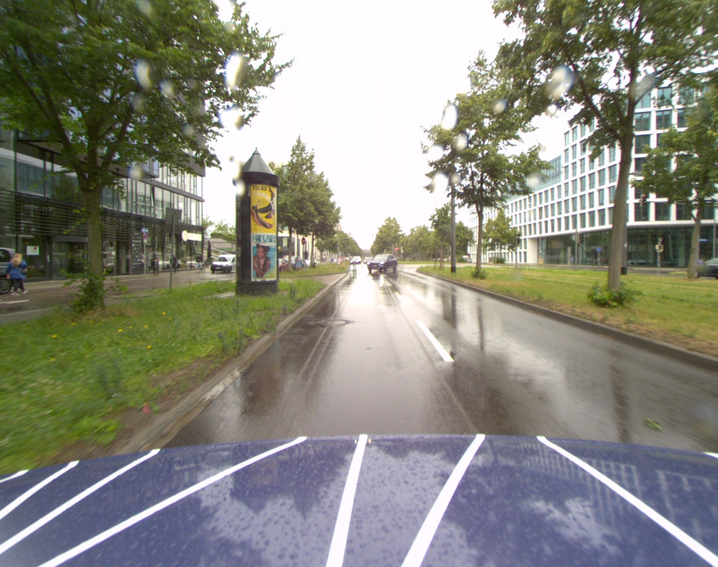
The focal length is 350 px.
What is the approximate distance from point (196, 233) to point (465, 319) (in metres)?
35.8

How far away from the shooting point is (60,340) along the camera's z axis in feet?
21.3

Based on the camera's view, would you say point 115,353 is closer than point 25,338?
Yes

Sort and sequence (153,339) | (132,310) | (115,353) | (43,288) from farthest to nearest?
(43,288)
(132,310)
(153,339)
(115,353)

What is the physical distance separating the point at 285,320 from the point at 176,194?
108ft

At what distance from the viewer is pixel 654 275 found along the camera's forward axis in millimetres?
21307

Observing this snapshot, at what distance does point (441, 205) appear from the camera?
86.0 feet

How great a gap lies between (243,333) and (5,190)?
22328 mm

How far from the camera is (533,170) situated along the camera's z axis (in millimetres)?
14176

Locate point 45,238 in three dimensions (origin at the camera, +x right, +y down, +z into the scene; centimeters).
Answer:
(-1874, -272, 2093)

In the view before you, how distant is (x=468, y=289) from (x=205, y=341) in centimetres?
1161

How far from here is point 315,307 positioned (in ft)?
41.0

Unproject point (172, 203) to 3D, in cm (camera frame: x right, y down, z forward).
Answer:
(-1866, -813, 3461)

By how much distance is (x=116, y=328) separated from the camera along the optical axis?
24.1 ft

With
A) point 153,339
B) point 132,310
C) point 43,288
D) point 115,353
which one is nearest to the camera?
point 115,353

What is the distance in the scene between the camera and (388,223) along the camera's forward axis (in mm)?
73101

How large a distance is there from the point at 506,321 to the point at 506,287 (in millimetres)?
6290

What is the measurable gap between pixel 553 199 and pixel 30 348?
8606 cm

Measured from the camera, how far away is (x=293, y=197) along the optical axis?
79.9 ft

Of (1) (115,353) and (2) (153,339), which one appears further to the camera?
(2) (153,339)

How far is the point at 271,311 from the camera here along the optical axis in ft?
30.8

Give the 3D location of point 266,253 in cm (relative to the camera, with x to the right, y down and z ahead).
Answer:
(-327, -107, 1232)

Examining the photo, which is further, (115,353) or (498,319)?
(498,319)
